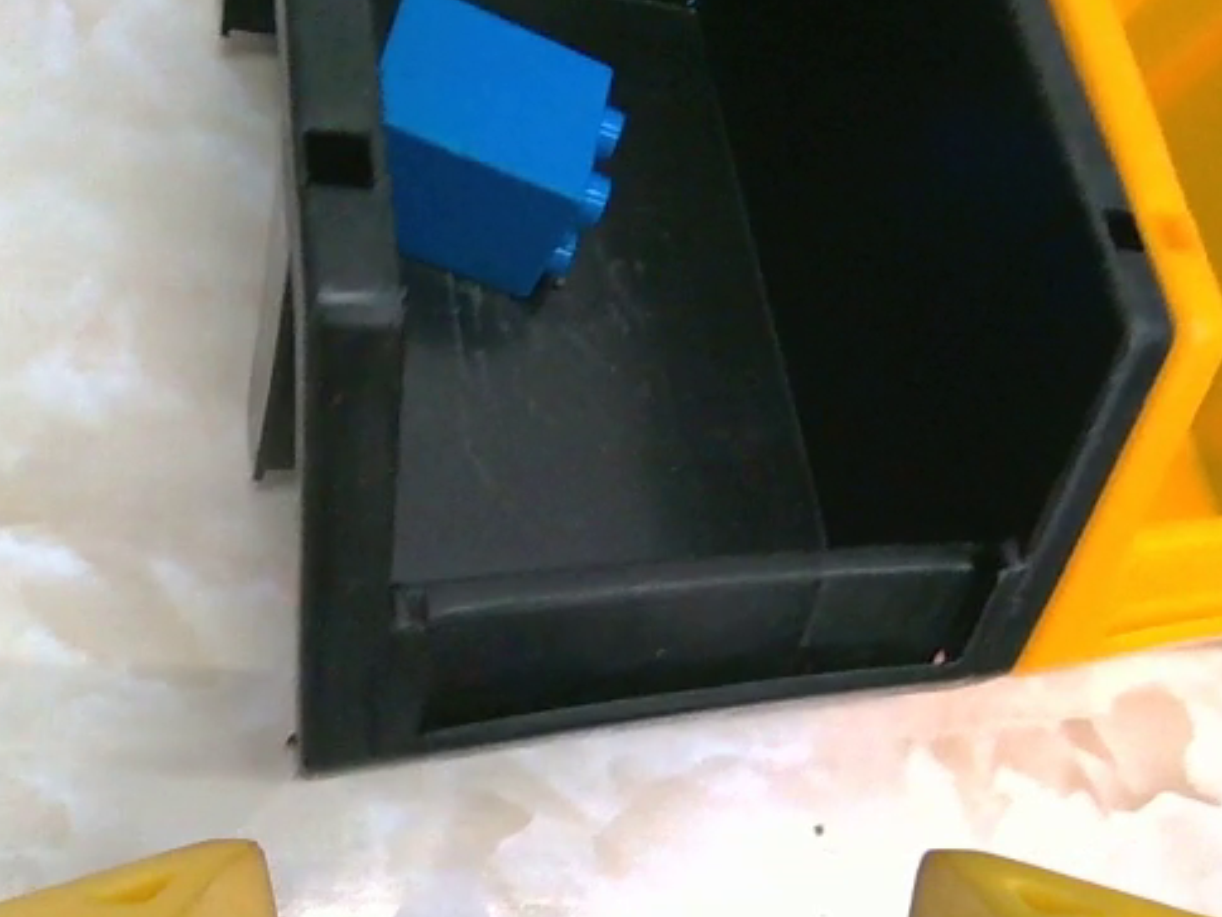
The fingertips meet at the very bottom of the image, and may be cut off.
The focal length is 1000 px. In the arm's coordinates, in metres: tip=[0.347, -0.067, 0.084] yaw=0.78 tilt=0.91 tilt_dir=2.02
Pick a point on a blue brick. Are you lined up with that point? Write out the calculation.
Blue brick: at (488, 132)
Going straight down, the gripper lands at: (415, 912)
Error right in the image ≈ -0.006 m (measured parallel to the ground, though from here the point appears right of the landing spot)
Error up in the image ≈ 0.119 m
Image right, in the arm's axes = (cos(yaw), sin(yaw)) = (cos(0.78), sin(0.78)) = (0.711, 0.703)
Image up, in the arm's axes = (-sin(yaw), cos(yaw)) = (-0.703, 0.711)
Move = error right × image right + error up × image up = -0.006 × (0.711, 0.703) + 0.119 × (-0.703, 0.711) = (-0.088, 0.080) m
Target = tip + move = (0.347, -0.067) + (-0.088, 0.080) = (0.259, 0.013) m
Distance to move = √((-0.088)² + 0.080²) = 0.119 m
Lined up (within 0.02 m)? 0.119 ≥ 0.02, so no
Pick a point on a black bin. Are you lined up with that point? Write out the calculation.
Black bin: at (352, 425)
Going straight down, the gripper lands at: (415, 912)
Error right in the image ≈ -0.027 m
Error up in the image ≈ 0.045 m
Image right, in the arm's axes = (cos(yaw), sin(yaw)) = (cos(0.78), sin(0.78)) = (0.711, 0.703)
Image up, in the arm's axes = (-sin(yaw), cos(yaw)) = (-0.703, 0.711)
Move = error right × image right + error up × image up = -0.027 × (0.711, 0.703) + 0.045 × (-0.703, 0.711) = (-0.051, 0.013) m
Target = tip + move = (0.347, -0.067) + (-0.051, 0.013) = (0.296, -0.054) m
Distance to move = √((-0.051)² + 0.013²) = 0.053 m
Lined up (within 0.02 m)? 0.053 ≥ 0.02, so no
